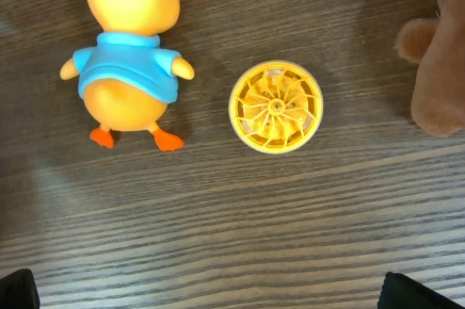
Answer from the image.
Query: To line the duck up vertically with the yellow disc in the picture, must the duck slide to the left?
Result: no
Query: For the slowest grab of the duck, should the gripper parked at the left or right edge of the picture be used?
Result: right
